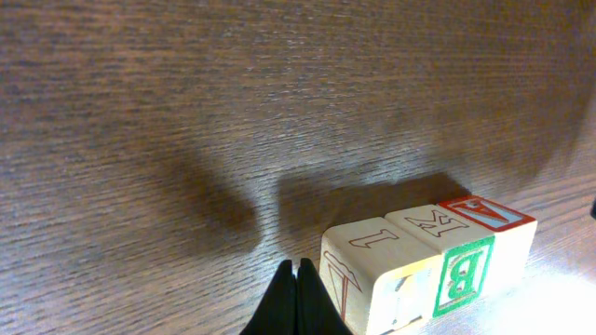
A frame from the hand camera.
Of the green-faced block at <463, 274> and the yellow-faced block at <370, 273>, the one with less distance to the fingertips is the yellow-faced block.
